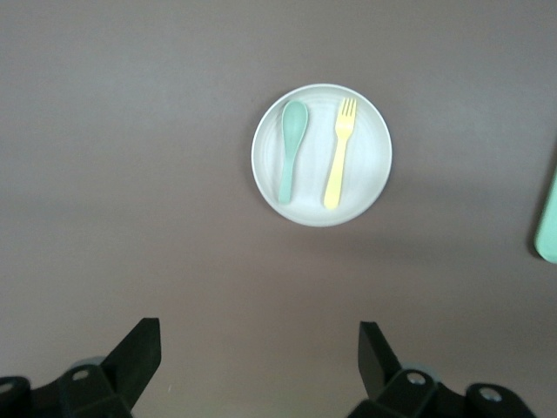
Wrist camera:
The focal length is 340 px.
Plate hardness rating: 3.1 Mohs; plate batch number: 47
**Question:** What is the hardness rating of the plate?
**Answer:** 3.1 Mohs

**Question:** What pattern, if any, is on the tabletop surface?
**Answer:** None, it's plain

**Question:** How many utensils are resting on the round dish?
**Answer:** There are two utensils on it.

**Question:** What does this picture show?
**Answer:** A white plate holding a green spoon and a yellow fork sits on a plain greyish surface, with black gripper parts at the bottom and part of a green object at the right edge.

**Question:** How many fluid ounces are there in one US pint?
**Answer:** There are 16 US fluid ounces in one US pint.

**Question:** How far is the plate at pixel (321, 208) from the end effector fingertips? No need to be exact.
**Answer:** about 0.37 meters

